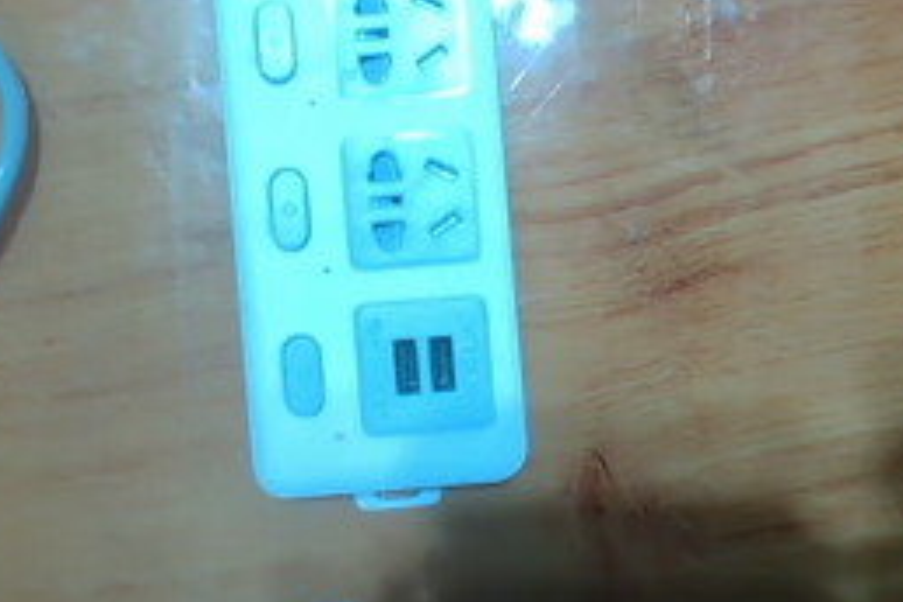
Tell me how far into the scene the socket at x=407, y=176 sits, measured from the camera.

39.4 cm.

Is the socket at x=407, y=176 more than 8 cm in width? (yes/no)

No.

